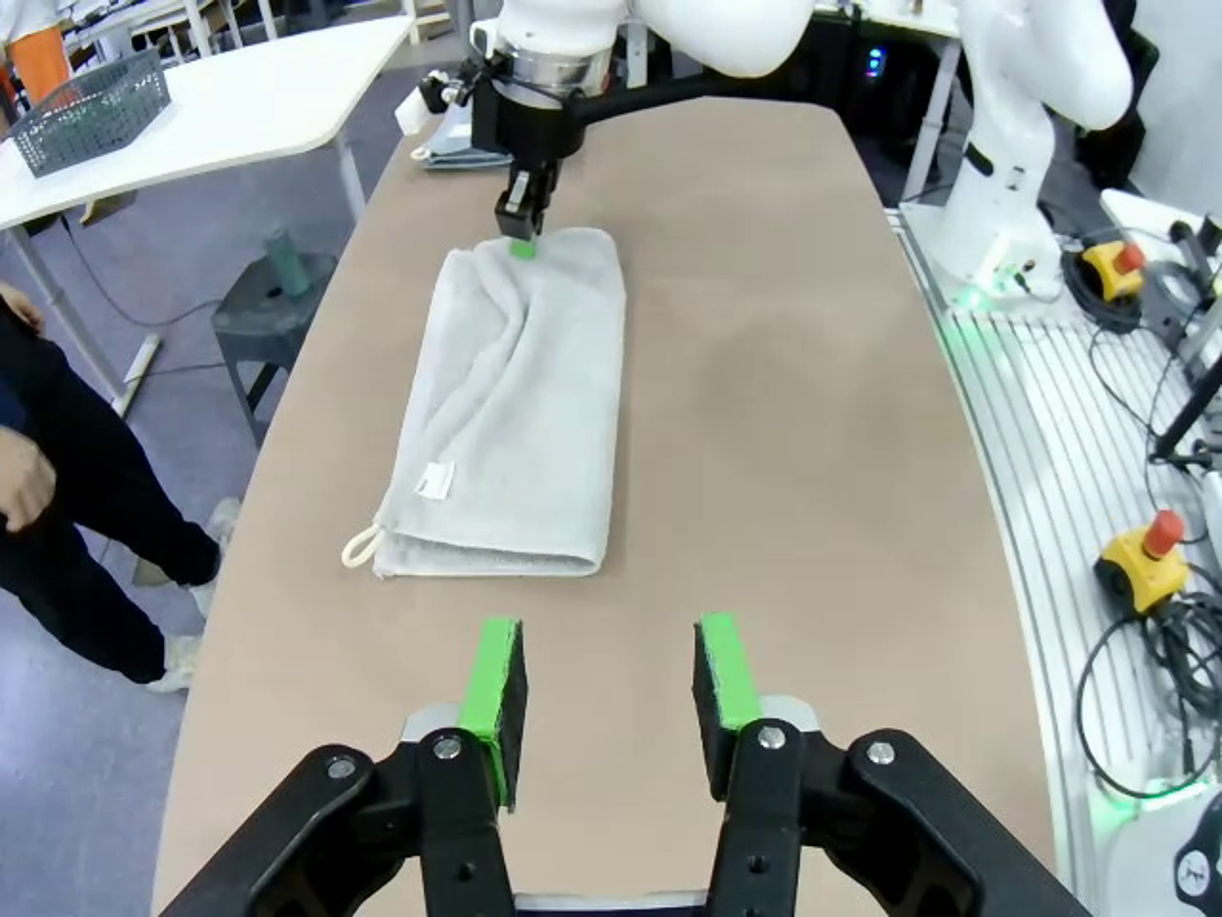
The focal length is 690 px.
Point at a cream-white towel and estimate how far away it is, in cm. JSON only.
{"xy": [518, 392], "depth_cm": 56.4}
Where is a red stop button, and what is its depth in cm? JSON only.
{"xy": [1150, 545], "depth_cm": 53.7}
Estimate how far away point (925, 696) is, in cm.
41.1
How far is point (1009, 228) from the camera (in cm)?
76.6
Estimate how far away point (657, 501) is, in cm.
50.2
